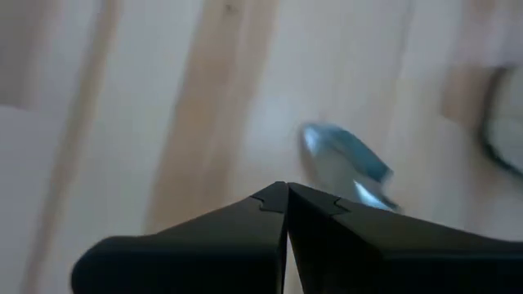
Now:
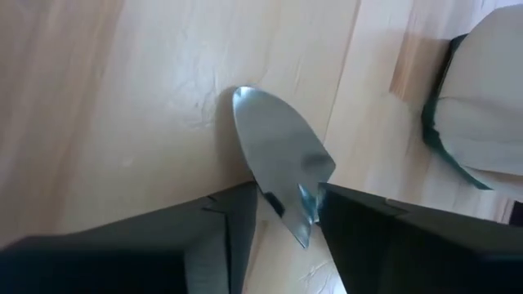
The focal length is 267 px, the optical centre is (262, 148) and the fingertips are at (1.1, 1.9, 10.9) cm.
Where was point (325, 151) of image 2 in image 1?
[382, 162]
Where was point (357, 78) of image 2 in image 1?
[406, 107]
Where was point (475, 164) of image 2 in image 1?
out of view
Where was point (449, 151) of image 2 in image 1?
[512, 164]
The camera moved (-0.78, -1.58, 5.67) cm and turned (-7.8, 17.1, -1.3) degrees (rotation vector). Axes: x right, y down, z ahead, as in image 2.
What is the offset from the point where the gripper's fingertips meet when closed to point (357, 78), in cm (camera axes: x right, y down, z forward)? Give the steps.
Match in image 1: (406, 107)
Lens distortion: small
Corrected for the turn = (406, 107) rotated by (7.8, -17.1, 1.3) degrees = (319, 77)
Disparity in x = 319 - 357 = -38 px
Pixels from centre = 319 - 262 = 57 px
Depth = (focal length · move right - pixels from centre · move ahead) / disparity = (267 · (-0.78) - 57 · 5.67) / (-38) = (-208.26 - 323.19) / (-38) = -531.45 / (-38) = 14.0 cm
Right of the camera = (x - centre x) · depth / focal length = (357 - 262) · 14.0 / 267 = 5.0 cm
Down from the camera = (y - centre y) · depth / focal length = (78 - 148) · 14.0 / 267 = -3.7 cm
Offset = (right, down, depth) - fingertips = (5.0, -3.7, 14.0) - (1.1, 1.9, 10.9) = (3.9, -5.6, 3.1) cm
If I closed now, would that point be between the fingertips? no
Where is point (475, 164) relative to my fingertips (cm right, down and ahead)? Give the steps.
Match in image 1: out of view, so can't triangulate
Depth by eye ≈ 17.0 cm
Right of the camera ≈ 13.8 cm
Down from the camera ≈ 1.0 cm
Offset = (right, down, depth) - fingertips = (13.8, 1.0, 17.0) - (1.1, 1.9, 10.9) = (12.7, -0.9, 6.1) cm
If I closed now, would that point be between the fingertips? no
